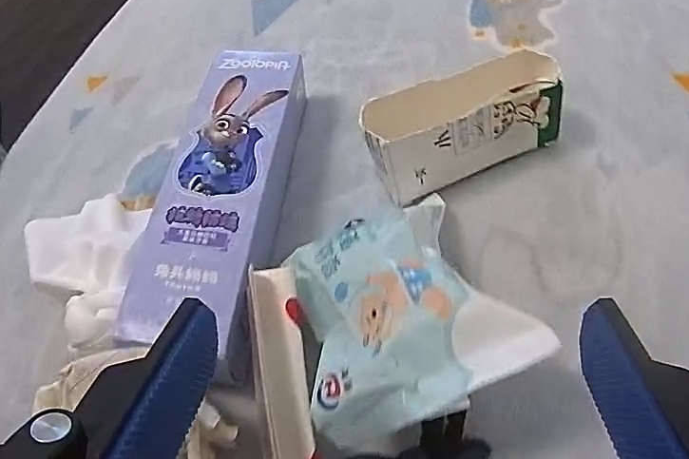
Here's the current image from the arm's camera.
[request] Mirror this picture across its vertical midline: is the purple carton near x=213, y=220 now right or left of centre?
[reply] right
[request] Which of the image's two halves, right or left, should you print if you want the part of the purple carton near x=213, y=220 out of the print?
[reply] right
